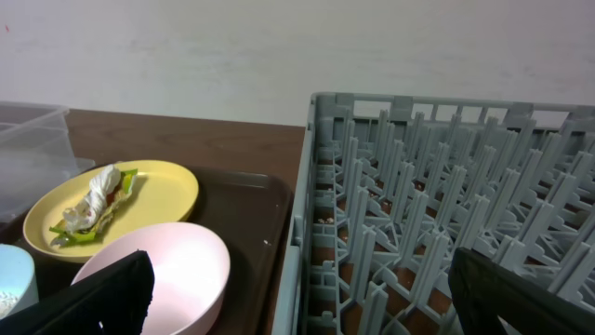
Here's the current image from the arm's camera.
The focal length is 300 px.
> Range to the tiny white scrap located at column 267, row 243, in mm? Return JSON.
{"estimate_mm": 333}
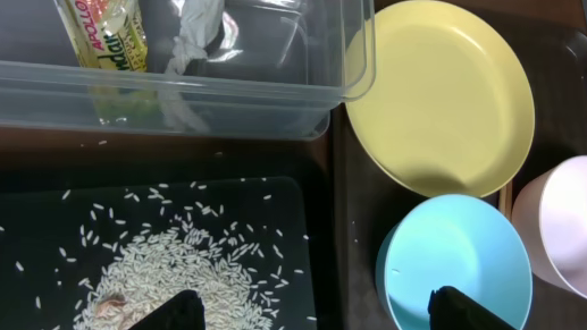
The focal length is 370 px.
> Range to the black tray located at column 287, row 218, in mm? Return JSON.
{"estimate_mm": 288}
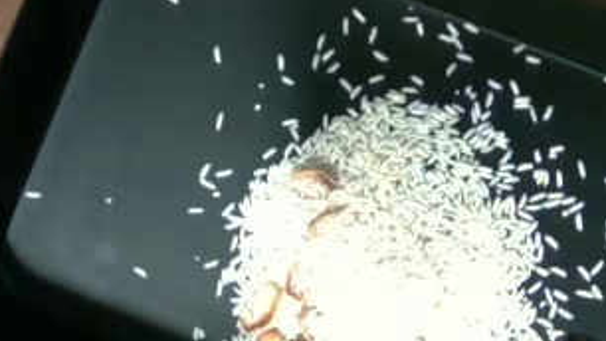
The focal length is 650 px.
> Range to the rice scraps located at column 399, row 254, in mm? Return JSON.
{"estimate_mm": 254}
